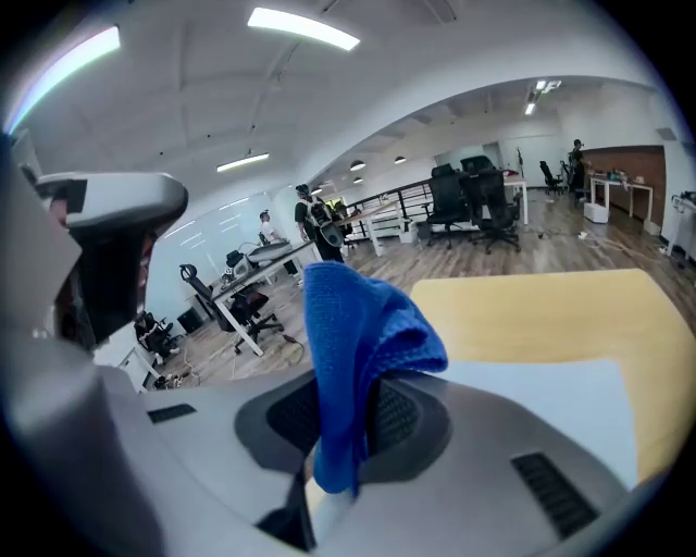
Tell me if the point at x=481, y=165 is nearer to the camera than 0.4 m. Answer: no
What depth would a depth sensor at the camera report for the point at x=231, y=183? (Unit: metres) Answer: Approximately 3.5 m.
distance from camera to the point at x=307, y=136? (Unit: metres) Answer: It's about 3.4 m away.
